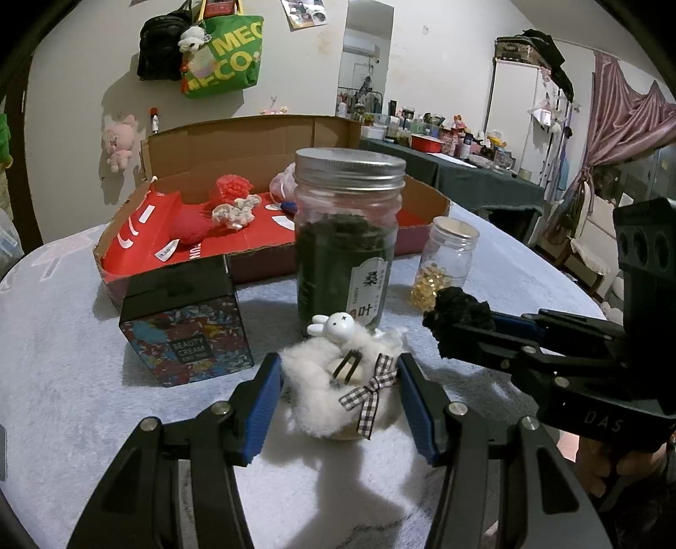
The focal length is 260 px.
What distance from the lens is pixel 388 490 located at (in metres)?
0.104

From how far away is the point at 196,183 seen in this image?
351 millimetres

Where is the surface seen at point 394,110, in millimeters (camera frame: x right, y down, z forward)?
(324, -1064, 1206)

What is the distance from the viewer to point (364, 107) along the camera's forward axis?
1.154 meters

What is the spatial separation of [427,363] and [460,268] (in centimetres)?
7.8

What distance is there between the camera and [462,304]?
0.135 m

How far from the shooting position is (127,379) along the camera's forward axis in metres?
0.130

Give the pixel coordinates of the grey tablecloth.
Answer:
(85, 338)

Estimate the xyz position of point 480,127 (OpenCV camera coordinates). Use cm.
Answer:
(112.4, -132.1, 152.3)

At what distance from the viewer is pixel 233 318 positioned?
0.127 metres

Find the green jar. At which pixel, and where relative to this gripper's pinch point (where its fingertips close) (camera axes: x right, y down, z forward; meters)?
(344, 237), offset (0.003, -0.061, -0.013)

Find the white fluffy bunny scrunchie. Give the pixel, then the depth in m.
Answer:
(338, 380), 0.108 m

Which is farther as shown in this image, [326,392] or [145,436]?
[326,392]

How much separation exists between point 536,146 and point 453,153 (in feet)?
2.886

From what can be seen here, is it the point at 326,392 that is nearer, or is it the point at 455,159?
the point at 326,392

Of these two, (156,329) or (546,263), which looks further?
(546,263)

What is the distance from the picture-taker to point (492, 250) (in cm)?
33.9

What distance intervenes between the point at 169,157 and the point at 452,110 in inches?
72.19

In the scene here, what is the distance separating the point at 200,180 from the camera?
1.153 feet

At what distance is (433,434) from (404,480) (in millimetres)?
70
